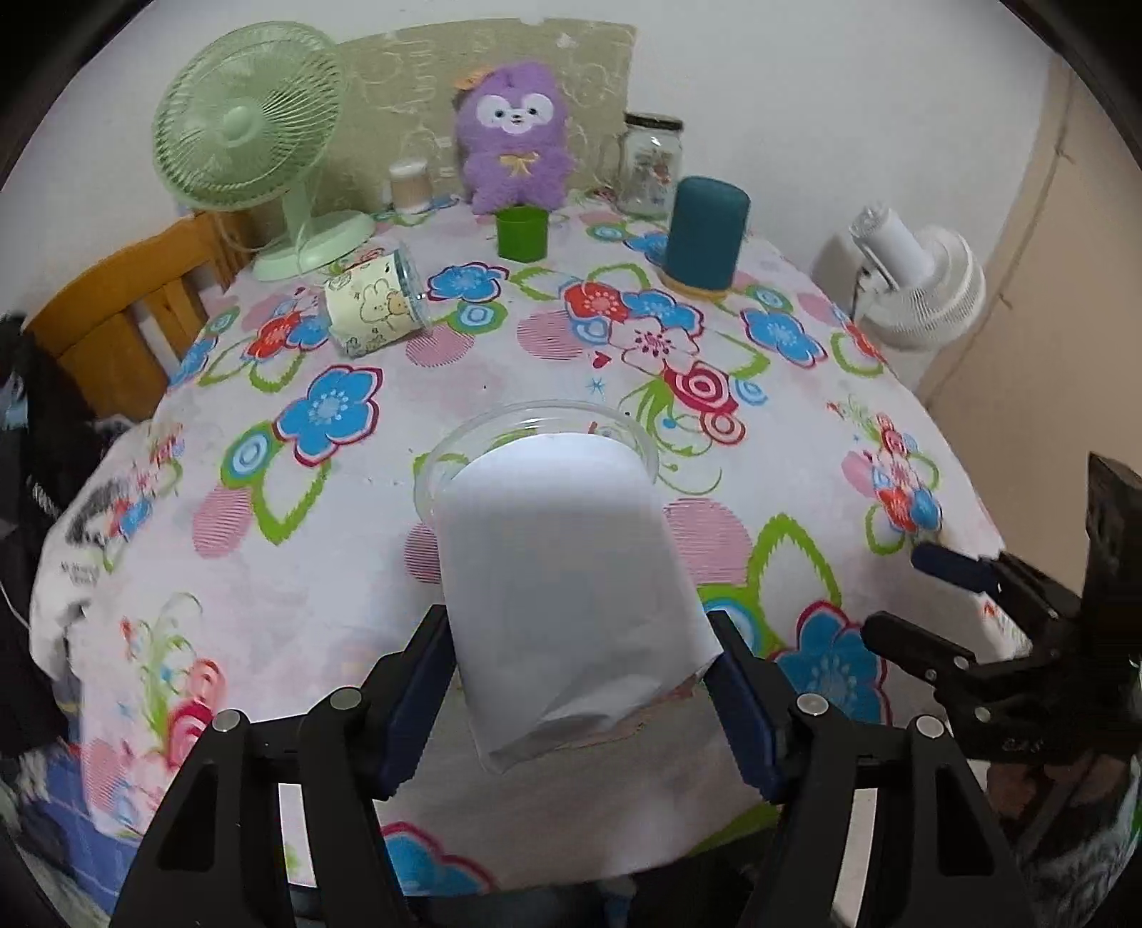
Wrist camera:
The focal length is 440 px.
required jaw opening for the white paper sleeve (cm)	6.1
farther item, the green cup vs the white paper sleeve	green cup
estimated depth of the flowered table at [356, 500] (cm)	22.6
